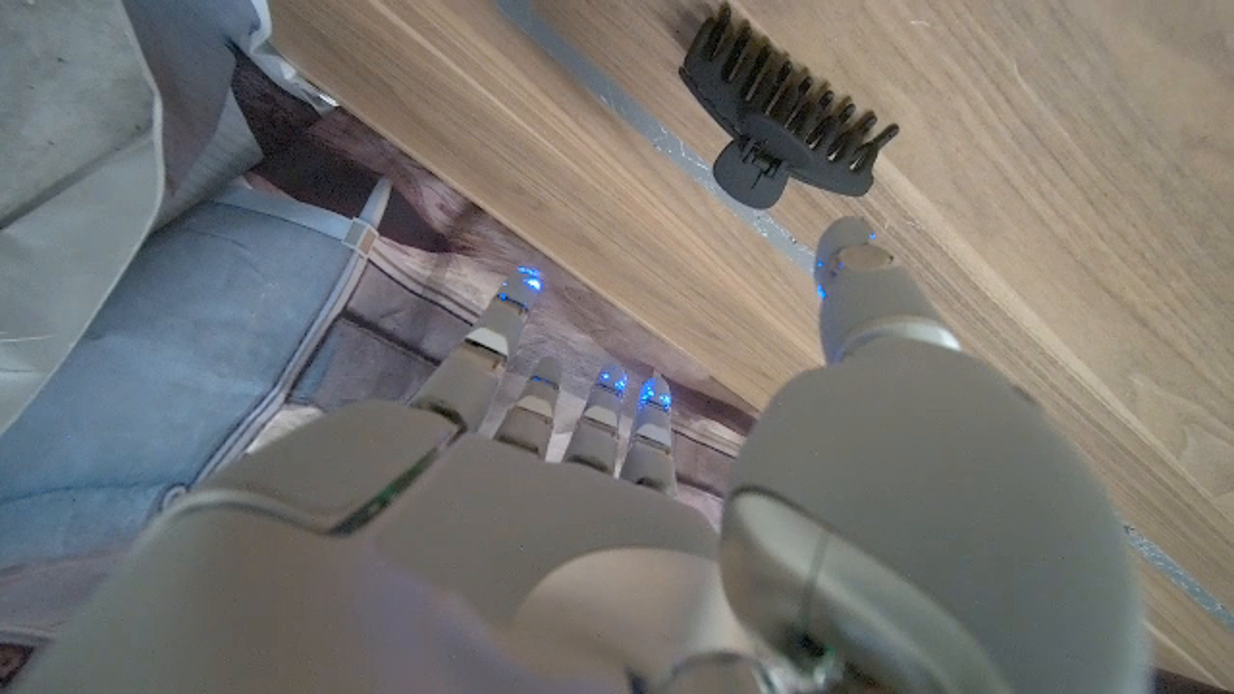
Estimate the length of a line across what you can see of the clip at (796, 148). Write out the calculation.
Actual size ≈ 10.8 cm
Opposite edges: (682, 66), (860, 195)
Size in pixels = √((860 − 682)² + (195 − 66)²) = 220 px
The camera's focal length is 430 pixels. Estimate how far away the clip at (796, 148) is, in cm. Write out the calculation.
Distance = focal length × actual size ÷ size in pixels = 430 × 10.8 ÷ 220 = 21.1 cm
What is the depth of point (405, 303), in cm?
46.6
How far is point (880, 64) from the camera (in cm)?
19.8
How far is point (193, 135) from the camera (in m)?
0.334
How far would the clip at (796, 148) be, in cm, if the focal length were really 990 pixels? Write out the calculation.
Distance = focal length × actual size ÷ size in pixels = 990 × 10.8 ÷ 220 = 48.6 cm
